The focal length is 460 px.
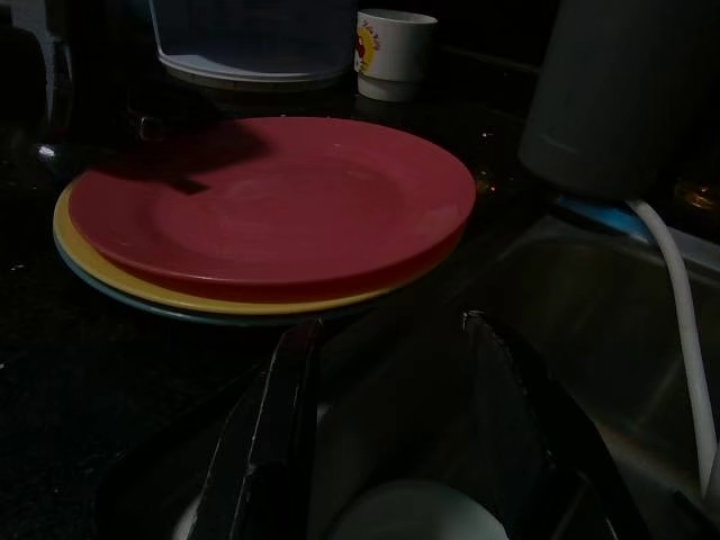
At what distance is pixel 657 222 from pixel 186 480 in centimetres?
34.7

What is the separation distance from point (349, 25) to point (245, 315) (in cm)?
44.4

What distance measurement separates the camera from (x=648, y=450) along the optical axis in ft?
1.268

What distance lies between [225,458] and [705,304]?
36.6cm

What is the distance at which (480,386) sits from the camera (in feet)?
0.316

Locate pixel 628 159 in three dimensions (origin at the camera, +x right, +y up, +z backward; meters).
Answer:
(0.193, 0.072, -0.320)

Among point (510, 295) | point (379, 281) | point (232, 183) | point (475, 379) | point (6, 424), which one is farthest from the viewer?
point (510, 295)

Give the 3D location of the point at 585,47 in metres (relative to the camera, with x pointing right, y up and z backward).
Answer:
(0.153, 0.143, -0.302)

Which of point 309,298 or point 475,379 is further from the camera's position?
point 309,298

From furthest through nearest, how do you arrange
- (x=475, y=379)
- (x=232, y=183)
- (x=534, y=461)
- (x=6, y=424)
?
(x=232, y=183) > (x=6, y=424) > (x=475, y=379) > (x=534, y=461)

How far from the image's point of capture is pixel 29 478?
13.1 centimetres

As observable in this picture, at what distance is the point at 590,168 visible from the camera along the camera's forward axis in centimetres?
33.1

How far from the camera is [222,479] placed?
64 mm

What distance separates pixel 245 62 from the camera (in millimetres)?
499

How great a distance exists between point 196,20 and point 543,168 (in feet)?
1.355

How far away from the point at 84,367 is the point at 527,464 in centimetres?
16.2

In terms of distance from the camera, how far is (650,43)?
279 mm

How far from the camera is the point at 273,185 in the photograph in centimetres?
28.3

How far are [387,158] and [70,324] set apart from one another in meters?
0.211

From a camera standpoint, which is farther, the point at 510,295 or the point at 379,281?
the point at 510,295

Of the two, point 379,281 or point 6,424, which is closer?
point 6,424

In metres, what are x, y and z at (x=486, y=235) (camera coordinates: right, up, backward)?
(0.087, 0.017, -0.306)

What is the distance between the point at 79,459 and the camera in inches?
5.43
